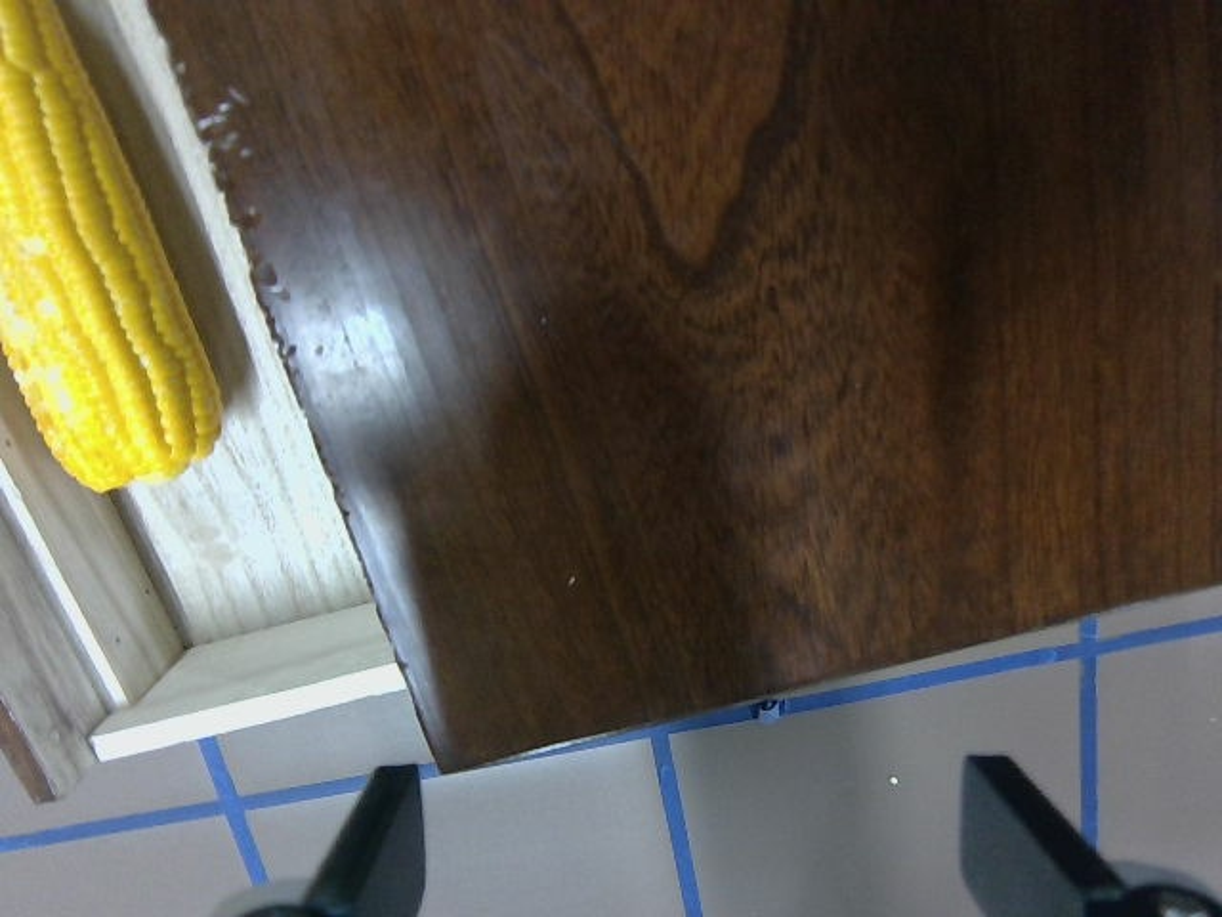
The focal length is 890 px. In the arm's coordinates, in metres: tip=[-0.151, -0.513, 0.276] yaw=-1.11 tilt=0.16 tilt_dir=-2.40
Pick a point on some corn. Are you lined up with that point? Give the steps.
Corn: at (100, 342)
Where the gripper would land: (651, 602)
Error right in the picture ≈ -0.152 m
Error up in the picture ≈ 0.068 m
Picture right, in the arm's axes = (cos(yaw), sin(yaw)) = (cos(-1.11), sin(-1.11)) = (0.445, -0.896)
Picture up, in the arm's axes = (-sin(yaw), cos(yaw)) = (0.896, 0.445)
Move = error right × picture right + error up × picture up = -0.152 × (0.445, -0.896) + 0.068 × (0.896, 0.445) = (-0.007, 0.166) m
Target = tip + move = (-0.151, -0.513) + (-0.007, 0.166) = (-0.158, -0.347) m
Distance to move = √((-0.007)² + 0.166²) = 0.166 m
Lined up (within 0.02 m)? 0.166 ≥ 0.02, so no
